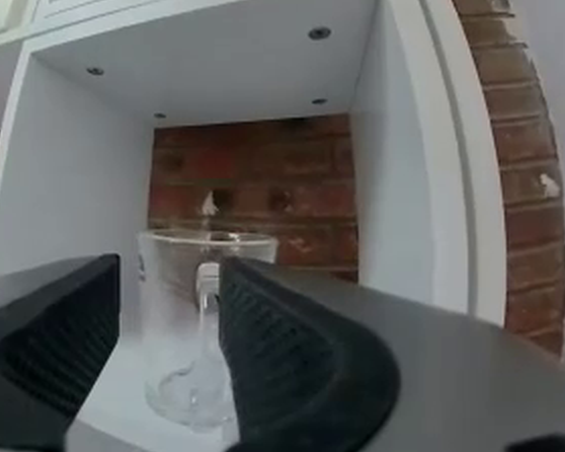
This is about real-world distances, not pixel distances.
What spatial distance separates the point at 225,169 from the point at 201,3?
0.324 metres

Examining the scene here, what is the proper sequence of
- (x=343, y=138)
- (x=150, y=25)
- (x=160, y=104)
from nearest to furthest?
(x=150, y=25) < (x=160, y=104) < (x=343, y=138)

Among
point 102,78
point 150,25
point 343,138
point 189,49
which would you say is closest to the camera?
point 150,25

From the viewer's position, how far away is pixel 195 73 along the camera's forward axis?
22.6 centimetres

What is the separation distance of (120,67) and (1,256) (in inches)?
7.05

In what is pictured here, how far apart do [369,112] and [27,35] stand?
29.3 centimetres

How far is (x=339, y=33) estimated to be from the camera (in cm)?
18.6

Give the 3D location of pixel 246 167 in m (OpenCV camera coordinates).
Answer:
(-0.052, -0.085, 0.457)

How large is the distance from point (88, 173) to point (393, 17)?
279 mm

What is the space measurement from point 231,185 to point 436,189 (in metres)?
0.356

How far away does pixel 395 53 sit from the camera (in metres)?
0.147

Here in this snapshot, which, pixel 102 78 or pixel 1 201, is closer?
pixel 1 201

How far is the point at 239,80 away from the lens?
0.811ft

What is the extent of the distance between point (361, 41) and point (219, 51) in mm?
104

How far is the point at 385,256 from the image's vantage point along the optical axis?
23.4 cm

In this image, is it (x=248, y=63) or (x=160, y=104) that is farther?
(x=160, y=104)

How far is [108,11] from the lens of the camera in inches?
5.81

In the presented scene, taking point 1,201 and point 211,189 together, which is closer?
point 1,201

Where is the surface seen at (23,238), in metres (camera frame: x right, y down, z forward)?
(-0.189, 0.025, 0.185)

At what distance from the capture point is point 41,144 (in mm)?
187

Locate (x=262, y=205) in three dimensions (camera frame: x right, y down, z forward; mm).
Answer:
(-28, -28, 458)

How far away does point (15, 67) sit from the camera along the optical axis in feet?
0.659

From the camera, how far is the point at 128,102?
27.6cm
